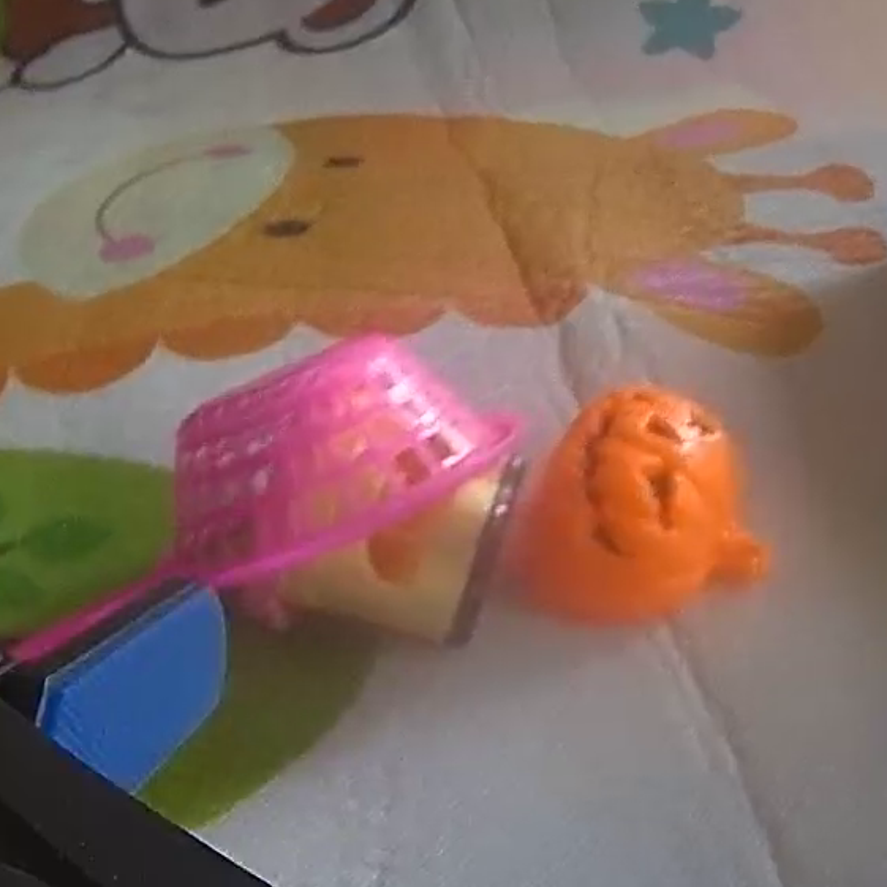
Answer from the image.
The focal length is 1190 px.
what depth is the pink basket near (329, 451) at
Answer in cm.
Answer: 20.7 cm
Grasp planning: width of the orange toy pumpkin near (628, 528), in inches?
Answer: 2.0 in
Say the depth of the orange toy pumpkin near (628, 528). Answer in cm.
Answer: 23.4 cm
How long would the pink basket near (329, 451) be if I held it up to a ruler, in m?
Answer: 0.060 m
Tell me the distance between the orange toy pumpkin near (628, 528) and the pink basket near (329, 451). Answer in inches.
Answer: 2.5 in
